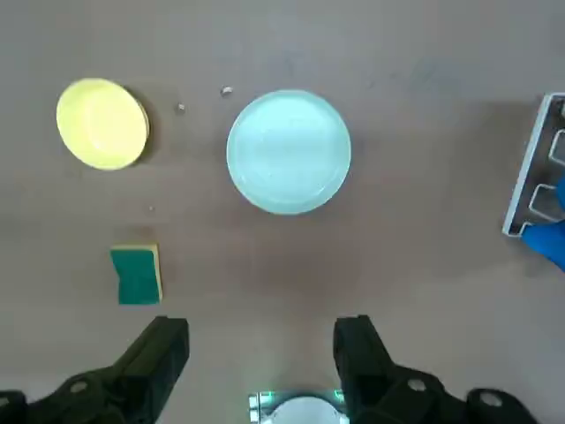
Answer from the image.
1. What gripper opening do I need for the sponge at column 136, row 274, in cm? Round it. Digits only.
7
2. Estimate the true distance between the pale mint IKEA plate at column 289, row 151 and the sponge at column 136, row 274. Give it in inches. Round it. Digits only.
13
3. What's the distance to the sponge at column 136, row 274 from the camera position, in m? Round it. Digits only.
0.56
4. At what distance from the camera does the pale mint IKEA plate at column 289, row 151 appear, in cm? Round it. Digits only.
52
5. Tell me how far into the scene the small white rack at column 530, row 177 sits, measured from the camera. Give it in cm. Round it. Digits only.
54
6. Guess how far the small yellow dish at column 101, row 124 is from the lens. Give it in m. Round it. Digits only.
0.49
